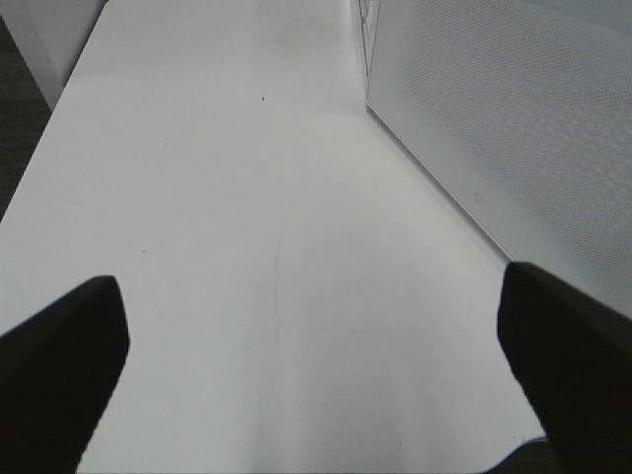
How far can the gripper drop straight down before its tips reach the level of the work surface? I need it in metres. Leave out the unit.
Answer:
0.245
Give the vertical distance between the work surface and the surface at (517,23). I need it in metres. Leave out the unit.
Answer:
0.185
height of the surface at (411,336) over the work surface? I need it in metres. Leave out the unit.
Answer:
0.000
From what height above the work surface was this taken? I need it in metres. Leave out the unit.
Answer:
0.359
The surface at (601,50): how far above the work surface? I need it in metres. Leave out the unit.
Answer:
0.201
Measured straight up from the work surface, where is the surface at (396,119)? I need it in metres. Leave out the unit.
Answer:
0.027
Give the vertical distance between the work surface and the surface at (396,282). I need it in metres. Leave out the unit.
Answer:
0.000
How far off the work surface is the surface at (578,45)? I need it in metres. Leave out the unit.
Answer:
0.196
